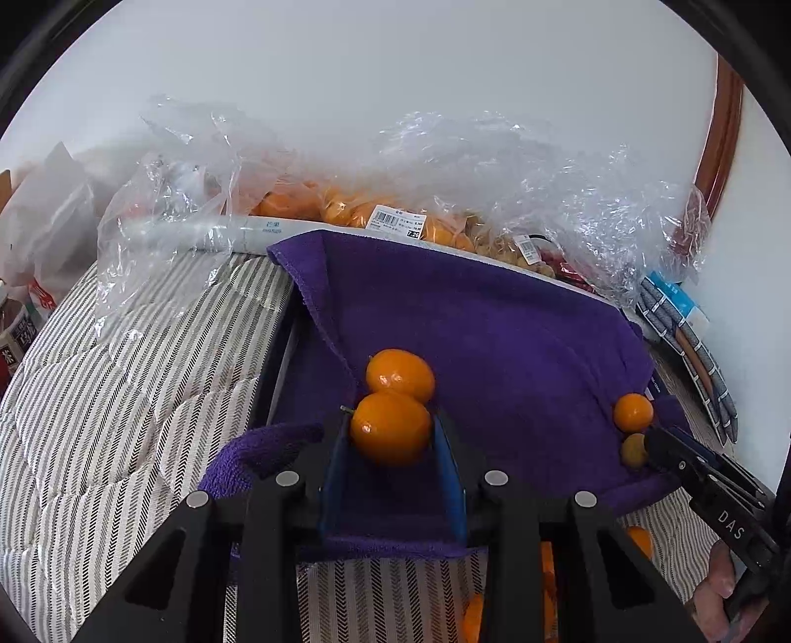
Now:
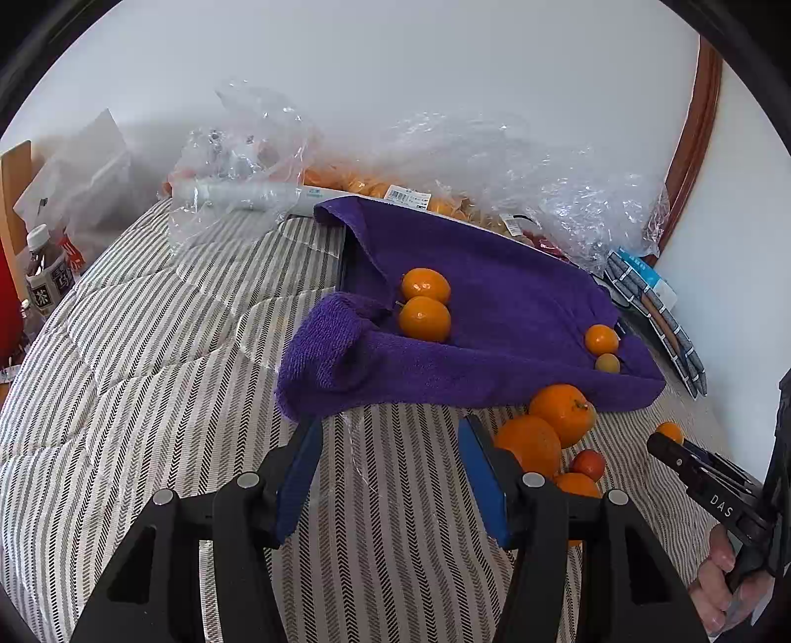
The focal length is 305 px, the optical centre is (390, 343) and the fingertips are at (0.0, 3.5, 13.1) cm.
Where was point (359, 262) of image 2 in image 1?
[313, 335]
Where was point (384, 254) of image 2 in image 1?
[354, 314]
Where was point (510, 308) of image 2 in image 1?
[524, 381]
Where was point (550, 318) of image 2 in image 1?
[573, 386]
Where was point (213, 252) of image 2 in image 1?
[148, 319]
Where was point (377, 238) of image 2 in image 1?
[346, 291]
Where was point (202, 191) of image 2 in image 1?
[140, 237]
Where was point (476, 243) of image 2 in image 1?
[481, 284]
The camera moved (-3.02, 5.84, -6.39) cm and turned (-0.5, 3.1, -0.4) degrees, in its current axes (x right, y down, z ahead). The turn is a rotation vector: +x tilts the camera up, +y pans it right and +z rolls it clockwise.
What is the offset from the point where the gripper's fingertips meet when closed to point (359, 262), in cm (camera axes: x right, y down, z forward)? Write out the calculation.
In image 1: (313, 335)
Lens distortion: small
Without the rotation = (313, 335) rotated by (0.5, -3.1, 0.4) degrees = (295, 332)
Shift in y = 332 − 262 = 70 px
Pixels from centre = 332 − 343 = -11 px
Depth = (focal length × move down − pixels from centre × move ahead) ÷ shift = (305 × 5.84 − (-11) × (-6.39)) ÷ 70 = (1781.2 − 70.29) ÷ 70 = 1710.91 ÷ 70 = 24.4 cm
Right of the camera ≈ -2.6 cm
Down from the camera ≈ -6.7 cm
Offset = (right, down, depth) − fingertips = (-2.6, -6.7, 24.4) − (0.0, 3.5, 13.1) = (-2.6, -10.2, 11.3) cm
If I closed now, would that point be between the fingertips? no
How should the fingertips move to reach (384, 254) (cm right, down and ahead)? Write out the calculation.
In image 1: (354, 314)
Lens distortion: small
Without the rotation = (354, 314) rotated by (0.5, -3.1, 0.4) degrees = (337, 311)
Shift in y = 311 − 254 = 57 px
Pixels from centre = 311 − 343 = -32 px
Depth = (focal length × move down − pixels from centre × move ahead) ÷ shift = (305 × 5.84 − (-32) × (-6.39)) ÷ 57 = (1781.2 − 204.48) ÷ 57 = 1576.72 ÷ 57 = 27.7 cm
Right of the camera ≈ -0.5 cm
Down from the camera ≈ -8.3 cm
Offset = (right, down, depth) − fingertips = (-0.5, -8.3, 27.7) − (0.0, 3.5, 13.1) = (-0.5, -11.8, 14.6) cm
If I closed now, would that point be between the fingertips? no
